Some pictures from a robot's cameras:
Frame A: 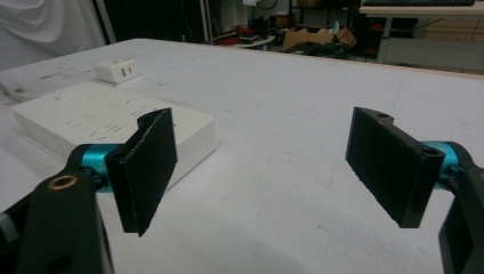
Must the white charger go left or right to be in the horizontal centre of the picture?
Right
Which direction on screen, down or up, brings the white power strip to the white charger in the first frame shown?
Up
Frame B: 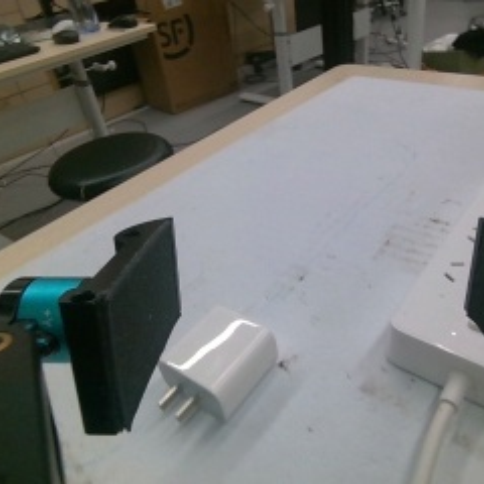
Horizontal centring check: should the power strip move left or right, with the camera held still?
Left
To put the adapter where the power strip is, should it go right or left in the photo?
Right
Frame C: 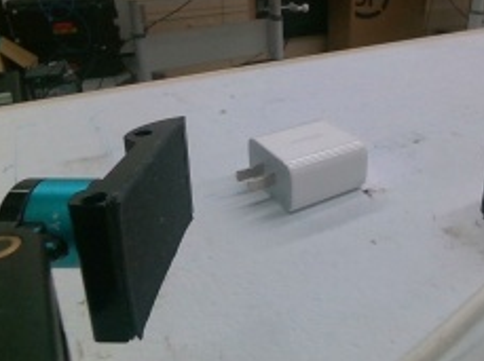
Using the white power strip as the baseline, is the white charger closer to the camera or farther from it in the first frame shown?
Farther
